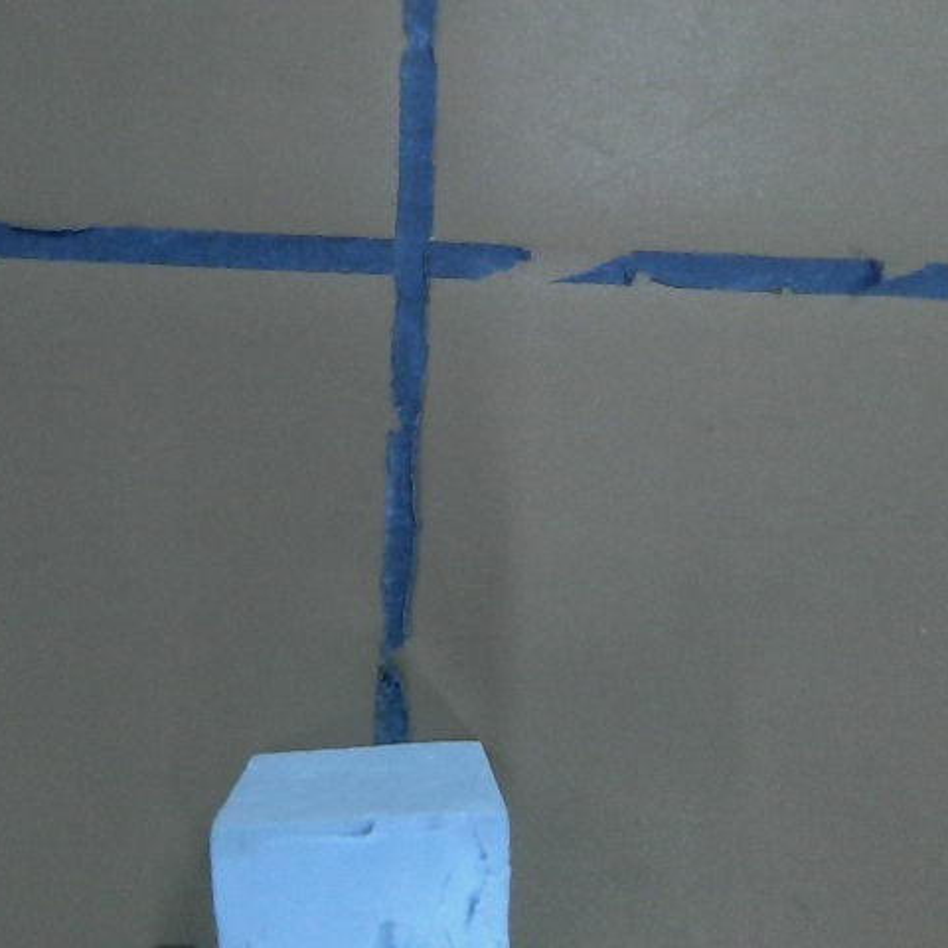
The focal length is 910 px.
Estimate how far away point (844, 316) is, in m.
0.246
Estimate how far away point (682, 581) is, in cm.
24.2
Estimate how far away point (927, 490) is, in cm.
24.4
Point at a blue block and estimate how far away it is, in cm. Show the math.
Pixel: (360, 848)
Endpoints: (212, 845), (508, 845)
Apparent size = 508 − 212 = 296 px
True size ≈ 5.9 cm
Distance = focal length × true size ÷ apparent size = 910 × 5.9 ÷ 296 = 18.1 cm
